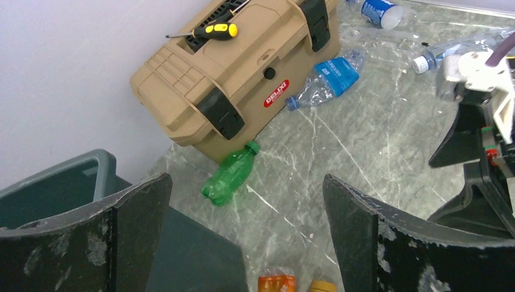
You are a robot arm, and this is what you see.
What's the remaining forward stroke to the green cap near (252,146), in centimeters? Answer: 29.0 cm
